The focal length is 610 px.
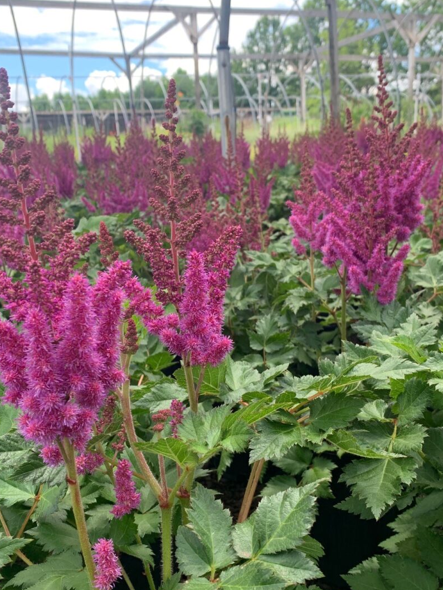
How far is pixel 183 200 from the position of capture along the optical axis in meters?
1.51

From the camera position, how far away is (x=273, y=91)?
126ft

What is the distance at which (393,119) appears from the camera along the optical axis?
252 cm

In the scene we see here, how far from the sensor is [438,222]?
3.51 m

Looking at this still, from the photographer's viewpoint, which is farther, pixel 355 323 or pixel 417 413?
pixel 355 323

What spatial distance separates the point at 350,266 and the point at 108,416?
1.31m

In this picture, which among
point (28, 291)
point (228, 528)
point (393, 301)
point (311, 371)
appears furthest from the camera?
point (311, 371)

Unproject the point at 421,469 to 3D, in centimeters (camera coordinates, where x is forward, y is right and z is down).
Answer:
(159, 53, 47)

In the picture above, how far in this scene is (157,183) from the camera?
1664 mm

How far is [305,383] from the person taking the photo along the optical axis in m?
1.46

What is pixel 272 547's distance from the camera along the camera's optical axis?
1148 mm

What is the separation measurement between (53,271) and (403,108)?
1408 cm

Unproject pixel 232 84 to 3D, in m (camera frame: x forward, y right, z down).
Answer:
(5.71, 0.10, -1.92)

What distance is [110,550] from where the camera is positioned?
1131 mm

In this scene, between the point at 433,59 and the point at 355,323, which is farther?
the point at 433,59

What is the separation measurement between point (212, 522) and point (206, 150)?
20.9ft

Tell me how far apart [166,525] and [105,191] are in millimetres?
3868

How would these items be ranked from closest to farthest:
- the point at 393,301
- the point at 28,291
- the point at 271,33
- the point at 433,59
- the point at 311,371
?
the point at 28,291, the point at 393,301, the point at 311,371, the point at 433,59, the point at 271,33

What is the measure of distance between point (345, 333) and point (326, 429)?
1084mm

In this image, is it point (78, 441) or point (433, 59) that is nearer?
point (78, 441)

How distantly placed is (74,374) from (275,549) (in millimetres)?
517

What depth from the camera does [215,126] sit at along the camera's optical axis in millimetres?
13630

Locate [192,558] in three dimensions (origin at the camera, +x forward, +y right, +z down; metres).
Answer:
(1.18, -0.06, 0.53)
